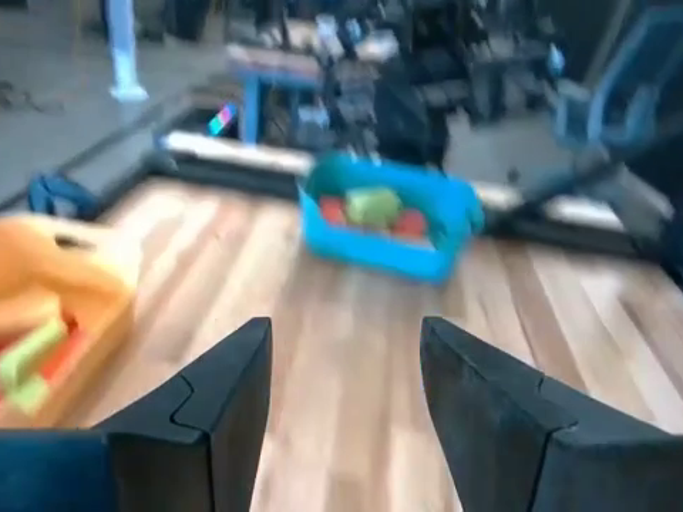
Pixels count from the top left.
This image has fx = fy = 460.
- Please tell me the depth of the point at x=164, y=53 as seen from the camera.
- 496.3 cm
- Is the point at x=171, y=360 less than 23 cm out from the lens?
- no
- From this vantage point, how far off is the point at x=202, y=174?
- 65.6 cm
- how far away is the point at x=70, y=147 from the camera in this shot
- 271.6 cm
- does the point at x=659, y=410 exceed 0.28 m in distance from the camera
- yes
